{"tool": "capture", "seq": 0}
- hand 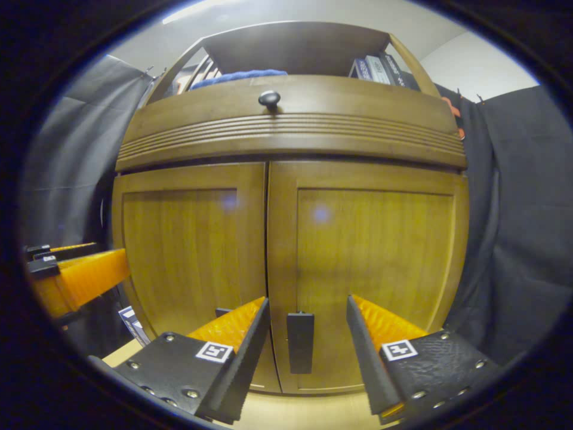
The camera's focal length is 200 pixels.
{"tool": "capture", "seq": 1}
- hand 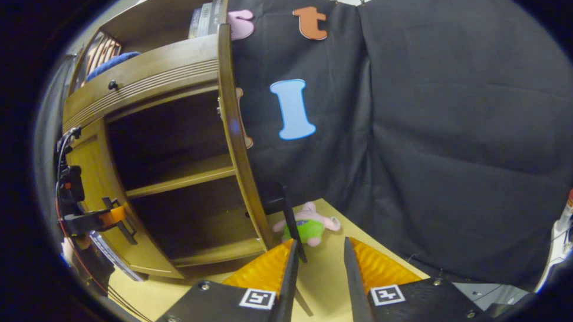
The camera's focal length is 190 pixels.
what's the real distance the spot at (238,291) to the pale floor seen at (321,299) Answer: about 49.0 cm
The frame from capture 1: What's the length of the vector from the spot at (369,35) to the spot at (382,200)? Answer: about 118.1 cm
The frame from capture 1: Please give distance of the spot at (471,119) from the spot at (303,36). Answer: about 90.9 cm
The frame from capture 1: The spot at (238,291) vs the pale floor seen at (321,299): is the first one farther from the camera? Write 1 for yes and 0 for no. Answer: 0
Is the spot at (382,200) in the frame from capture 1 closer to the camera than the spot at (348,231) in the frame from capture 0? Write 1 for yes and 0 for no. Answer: 0
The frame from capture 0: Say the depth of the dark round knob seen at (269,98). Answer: about 18.1 cm
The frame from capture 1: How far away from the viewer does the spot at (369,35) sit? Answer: about 78.5 cm
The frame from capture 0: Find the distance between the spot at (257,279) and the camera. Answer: about 20.2 cm
